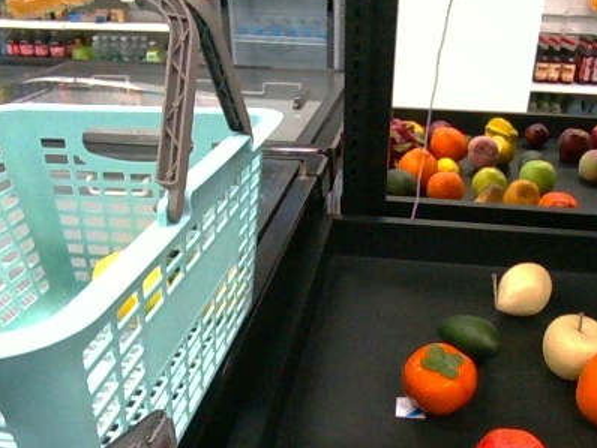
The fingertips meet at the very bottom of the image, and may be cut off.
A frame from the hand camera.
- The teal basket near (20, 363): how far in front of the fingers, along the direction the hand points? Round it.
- Around 10 centimeters.
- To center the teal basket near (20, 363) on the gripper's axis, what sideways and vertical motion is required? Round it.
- 13 centimeters left, then 6 centimeters down.
